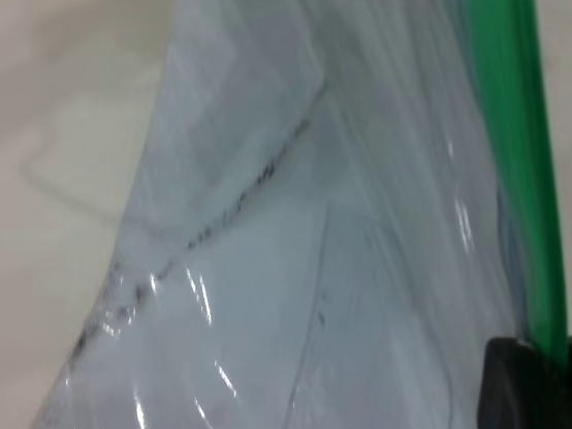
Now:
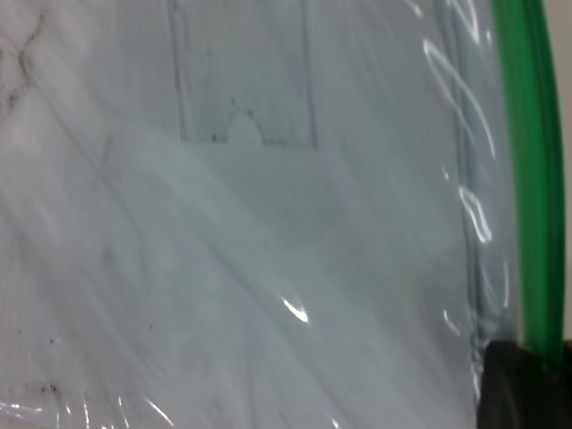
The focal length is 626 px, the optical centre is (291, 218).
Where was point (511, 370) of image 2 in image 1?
on the gripper
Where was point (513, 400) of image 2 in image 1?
on the gripper
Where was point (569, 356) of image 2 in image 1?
on the gripper
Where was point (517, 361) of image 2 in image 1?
on the gripper
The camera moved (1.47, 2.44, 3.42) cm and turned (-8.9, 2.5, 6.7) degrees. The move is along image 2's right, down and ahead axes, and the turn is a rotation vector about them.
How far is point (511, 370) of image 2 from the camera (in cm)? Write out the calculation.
Match in image 1: it moves with the camera, so can't triangulate
Depth ~ 11.5 cm
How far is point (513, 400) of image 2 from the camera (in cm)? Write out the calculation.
Match in image 1: it moves with the camera, so can't triangulate
Depth ~ 10.8 cm
